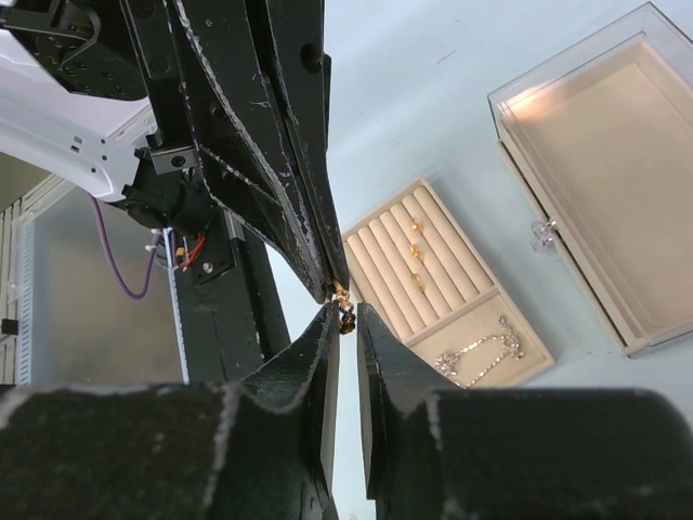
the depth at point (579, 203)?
36.0 cm
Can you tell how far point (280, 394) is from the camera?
7.2 cm
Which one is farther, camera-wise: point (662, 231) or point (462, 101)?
point (462, 101)
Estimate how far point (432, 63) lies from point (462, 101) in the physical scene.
7.6 cm
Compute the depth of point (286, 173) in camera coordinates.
13.8 cm
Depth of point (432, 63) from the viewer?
52.6 cm
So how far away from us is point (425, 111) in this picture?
51.1 cm
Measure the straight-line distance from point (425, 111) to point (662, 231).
28.7 cm
